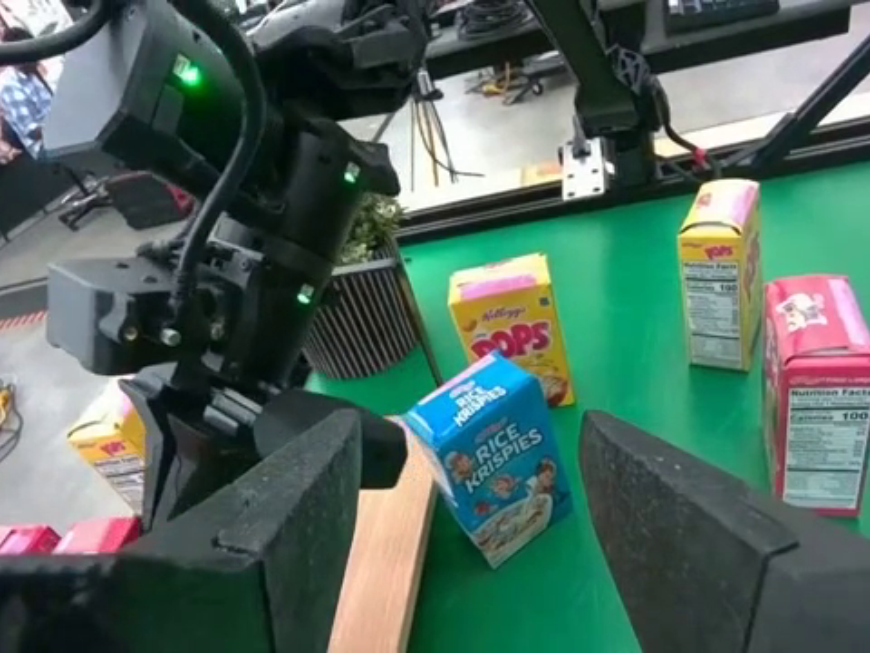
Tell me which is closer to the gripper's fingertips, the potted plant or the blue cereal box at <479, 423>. blue cereal box
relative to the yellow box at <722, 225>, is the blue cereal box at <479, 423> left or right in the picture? left
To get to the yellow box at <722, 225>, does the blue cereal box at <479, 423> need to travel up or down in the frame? up
